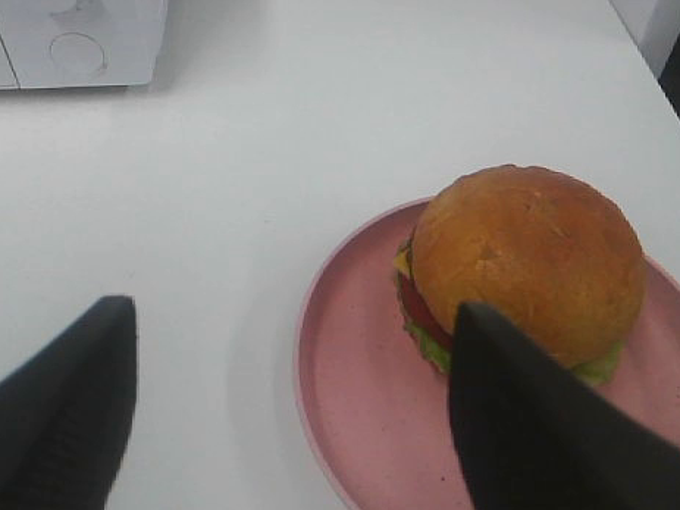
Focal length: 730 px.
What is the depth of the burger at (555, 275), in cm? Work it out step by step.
Real size ≈ 11.5 cm
Edges: (395, 263), (645, 282)
Apparent size = √((645 - 395)² + (282 - 263)²) = 251 px
Distance = focal length · real size / apparent size = 730 · 11.5 / 251 = 33.4 cm
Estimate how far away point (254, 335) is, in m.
0.394
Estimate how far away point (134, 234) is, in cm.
44.4
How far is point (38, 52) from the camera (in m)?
0.494
